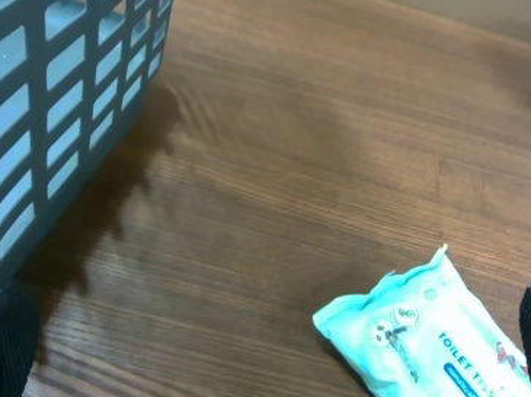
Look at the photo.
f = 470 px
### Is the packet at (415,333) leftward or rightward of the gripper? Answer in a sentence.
To bring the tool in line with the packet at (415,333), nudge it right.

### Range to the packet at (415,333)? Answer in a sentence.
The z-distance from the camera to the packet at (415,333) is 221 millimetres.

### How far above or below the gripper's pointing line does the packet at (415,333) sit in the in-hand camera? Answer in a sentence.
To bring the jaws onto the packet at (415,333) vertically in the wrist view, the gripper should travel 107 millimetres down.

